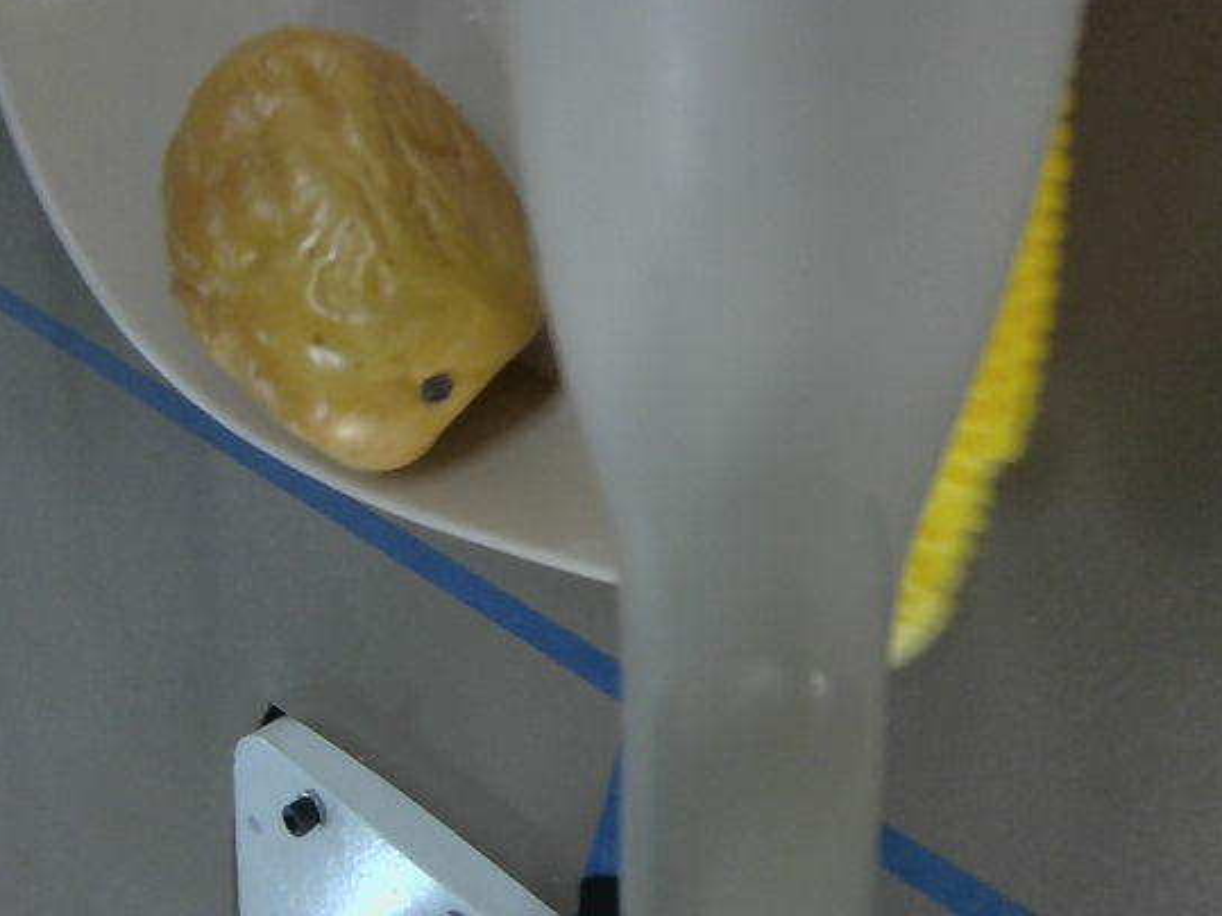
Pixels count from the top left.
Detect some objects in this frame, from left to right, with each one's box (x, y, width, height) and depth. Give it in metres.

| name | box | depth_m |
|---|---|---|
| yellow plastic fruit | [163, 29, 379, 443] | 0.179 |
| white metal plate | [234, 716, 319, 200] | 0.290 |
| yellow corn cob | [891, 109, 179, 558] | 0.167 |

